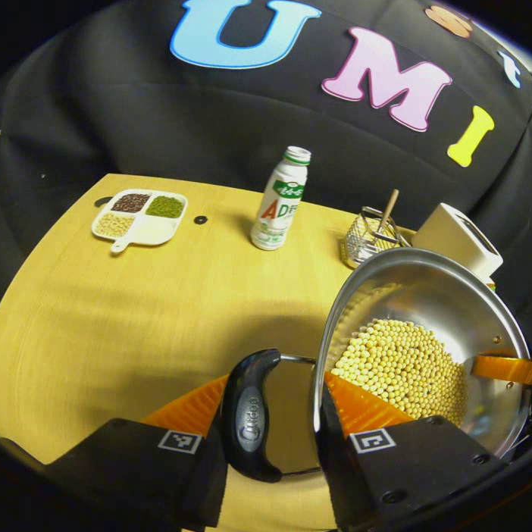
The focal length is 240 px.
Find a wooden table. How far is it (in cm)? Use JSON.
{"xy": [129, 320], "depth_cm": 26.3}
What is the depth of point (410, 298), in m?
0.23
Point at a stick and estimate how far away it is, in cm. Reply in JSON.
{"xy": [390, 206], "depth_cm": 45.1}
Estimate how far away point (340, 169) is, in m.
0.62
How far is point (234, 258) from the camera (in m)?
0.40
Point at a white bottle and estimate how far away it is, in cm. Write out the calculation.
Location: (279, 199)
Opposite edges: (263, 192), (298, 204)
Size in pixels = √((298 − 263)² + (204 − 192)²) = 37 px
Actual size ≈ 5.9 cm
Depth = focal length × actual size ÷ size in pixels = 240 × 5.9 ÷ 37 = 38.3 cm
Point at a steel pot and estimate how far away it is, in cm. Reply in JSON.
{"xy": [433, 291], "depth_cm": 22.3}
